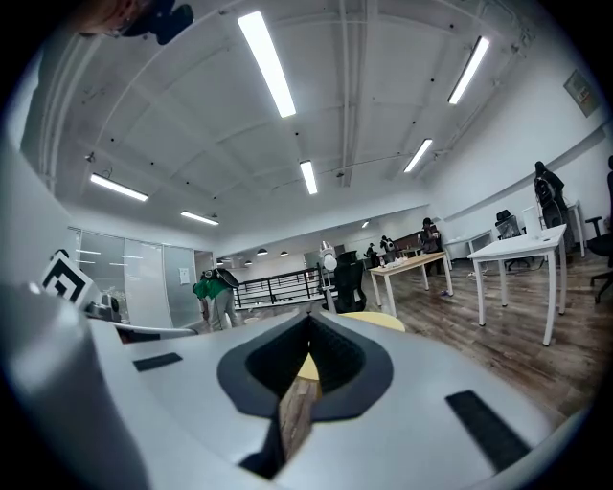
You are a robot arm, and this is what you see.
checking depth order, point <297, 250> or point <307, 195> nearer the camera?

point <307, 195>

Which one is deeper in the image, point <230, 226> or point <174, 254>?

point <230, 226>

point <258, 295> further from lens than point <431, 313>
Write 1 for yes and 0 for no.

1

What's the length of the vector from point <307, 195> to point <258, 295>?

about 3.99 m

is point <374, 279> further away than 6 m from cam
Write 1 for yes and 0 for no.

0

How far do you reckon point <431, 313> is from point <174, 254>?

about 6.16 m

